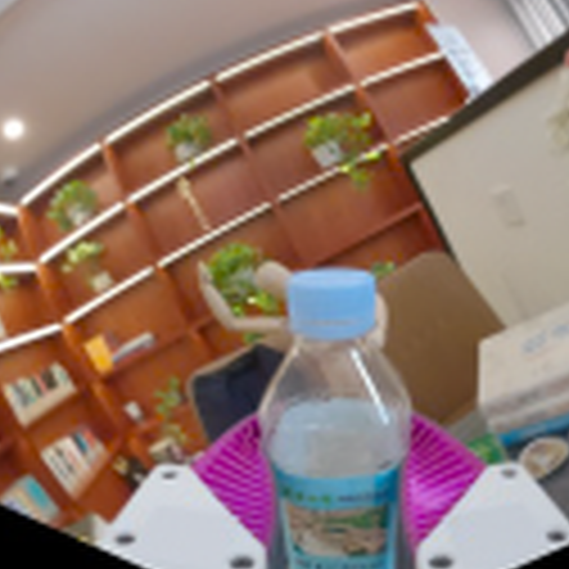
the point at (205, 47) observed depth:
2.1 m
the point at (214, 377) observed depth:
1.1 m
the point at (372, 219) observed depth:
2.4 m
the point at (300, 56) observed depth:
2.4 m
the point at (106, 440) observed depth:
2.5 m
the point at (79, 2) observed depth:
1.2 m
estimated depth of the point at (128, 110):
2.3 m
